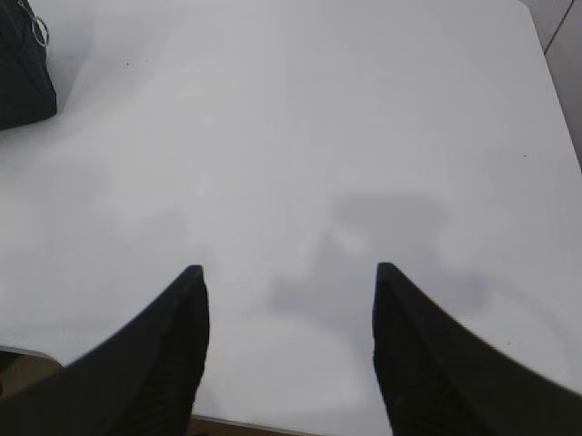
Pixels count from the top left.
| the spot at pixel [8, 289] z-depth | 0.365m |
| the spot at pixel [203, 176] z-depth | 0.437m |
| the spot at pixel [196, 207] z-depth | 0.416m |
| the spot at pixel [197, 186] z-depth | 0.430m |
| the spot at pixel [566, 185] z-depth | 0.439m |
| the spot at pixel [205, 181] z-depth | 0.434m |
